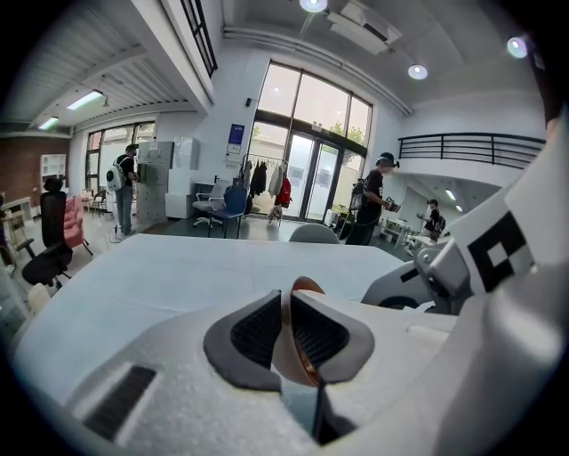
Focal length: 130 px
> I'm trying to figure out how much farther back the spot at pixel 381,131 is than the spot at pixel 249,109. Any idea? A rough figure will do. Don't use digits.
eighty-eight centimetres
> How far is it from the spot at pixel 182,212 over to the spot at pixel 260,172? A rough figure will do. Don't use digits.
one hundred eighty-six centimetres
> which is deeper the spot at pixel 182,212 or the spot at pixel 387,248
the spot at pixel 387,248
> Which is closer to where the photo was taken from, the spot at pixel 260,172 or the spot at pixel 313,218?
the spot at pixel 260,172
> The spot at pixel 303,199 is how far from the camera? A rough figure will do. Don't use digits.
three hundred seventy-one centimetres
